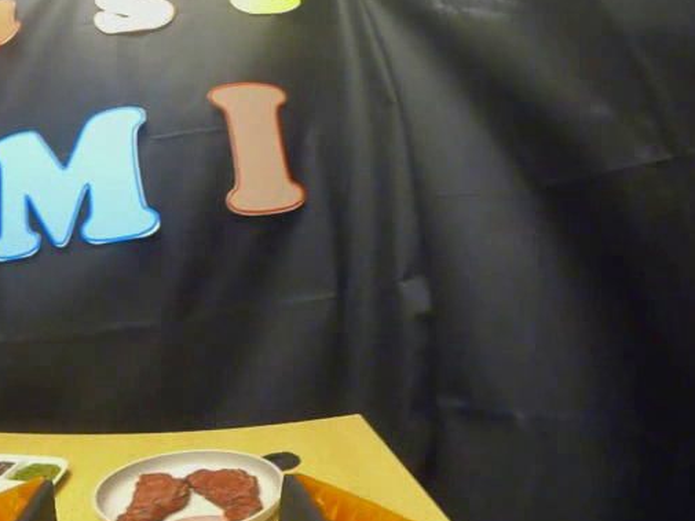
camera range to the point at (2, 393) (cm):
53
depth to the point at (205, 121) (cm):
67
straight-line distance the point at (2, 393) to the point at (205, 121) (cm):
62
the point at (431, 304) to the point at (332, 404) dist (cm):
24
the point at (503, 255) distance from lens (cm):
70
the point at (58, 296)/the point at (431, 304) farther from lens:
point at (431, 304)
camera range to the point at (332, 404) (cm):
68
